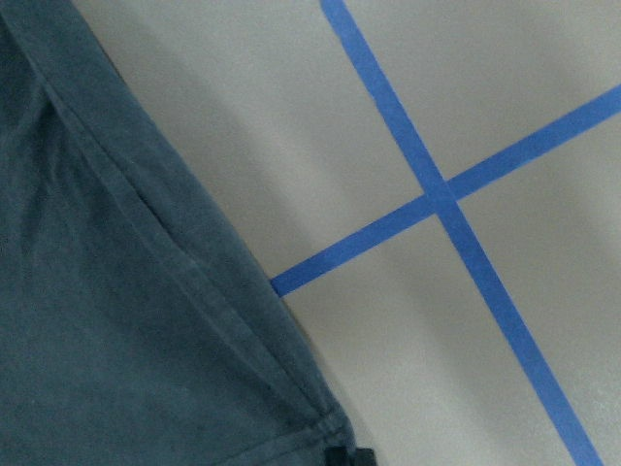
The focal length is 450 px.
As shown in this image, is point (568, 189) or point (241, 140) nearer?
point (568, 189)

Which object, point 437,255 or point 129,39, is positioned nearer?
point 437,255

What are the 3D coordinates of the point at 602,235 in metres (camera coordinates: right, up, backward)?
(0.121, -0.002, -0.187)

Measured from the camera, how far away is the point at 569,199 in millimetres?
189

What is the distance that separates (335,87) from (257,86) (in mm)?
37

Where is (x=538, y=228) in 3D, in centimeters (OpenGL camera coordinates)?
(9.6, 0.1, -19.1)

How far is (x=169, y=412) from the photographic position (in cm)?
21.2

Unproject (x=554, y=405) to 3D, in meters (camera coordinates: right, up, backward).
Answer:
(0.104, -0.075, -0.192)

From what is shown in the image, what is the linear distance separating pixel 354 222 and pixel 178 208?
8.2cm

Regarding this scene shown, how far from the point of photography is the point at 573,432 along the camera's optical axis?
0.627 ft

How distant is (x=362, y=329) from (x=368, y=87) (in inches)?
4.32

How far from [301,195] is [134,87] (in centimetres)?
10.0

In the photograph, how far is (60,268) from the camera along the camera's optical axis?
22.0cm

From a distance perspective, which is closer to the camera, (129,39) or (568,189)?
(568,189)

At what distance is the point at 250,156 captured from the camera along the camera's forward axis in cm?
21.3

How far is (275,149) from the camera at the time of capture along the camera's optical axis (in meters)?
0.21

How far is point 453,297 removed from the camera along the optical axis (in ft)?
0.65

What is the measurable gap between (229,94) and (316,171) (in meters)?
0.06

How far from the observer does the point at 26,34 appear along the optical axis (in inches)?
8.23

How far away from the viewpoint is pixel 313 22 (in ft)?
0.67

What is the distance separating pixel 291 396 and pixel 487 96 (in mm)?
156
